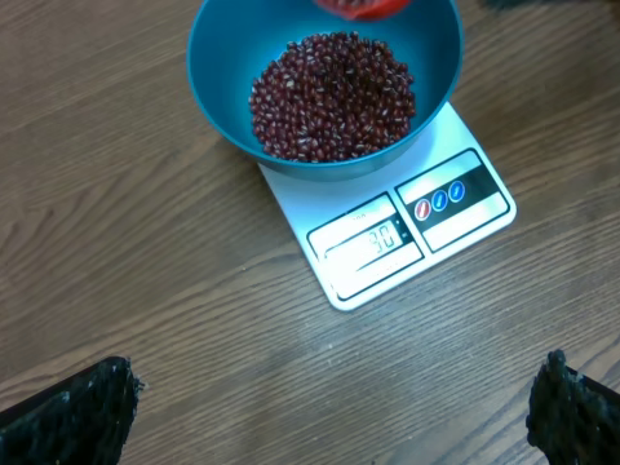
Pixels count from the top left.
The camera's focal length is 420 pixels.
Operator: Along the viewing direction, how far away is point x=88, y=355? A rough figure will do.
Robot: around 322 millimeters
Operator: Depth to point x=580, y=278, please. A rough figure will do.
Robot: around 287 millimeters
Operator: Depth reading at point x=337, y=140? A rough figure will do.
Robot: around 291 millimeters
Operator: Estimate the distance between the camera and point x=308, y=52. A rough figure will do.
Robot: around 318 millimeters
Operator: Give me the range from the camera to point x=124, y=258. A rough figure will do.
Robot: around 341 millimeters
Operator: Please tell me the depth of point x=435, y=140 as seen from the camera. A rough figure will do.
Robot: around 309 millimeters
